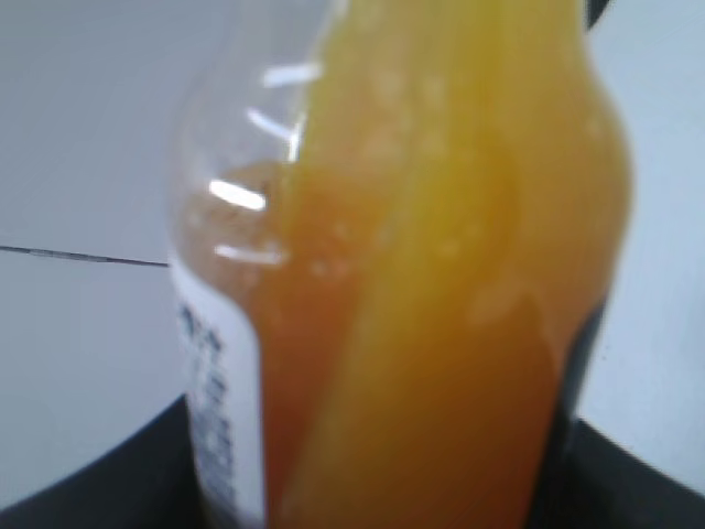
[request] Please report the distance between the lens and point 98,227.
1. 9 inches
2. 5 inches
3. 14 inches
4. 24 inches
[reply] 3
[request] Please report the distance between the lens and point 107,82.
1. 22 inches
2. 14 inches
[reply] 2
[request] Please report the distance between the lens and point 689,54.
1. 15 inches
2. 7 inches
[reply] 2
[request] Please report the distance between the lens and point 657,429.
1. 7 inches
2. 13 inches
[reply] 1
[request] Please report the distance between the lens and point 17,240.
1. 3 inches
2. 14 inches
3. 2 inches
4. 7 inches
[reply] 2
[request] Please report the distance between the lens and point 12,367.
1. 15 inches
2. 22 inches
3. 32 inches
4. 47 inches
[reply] 1
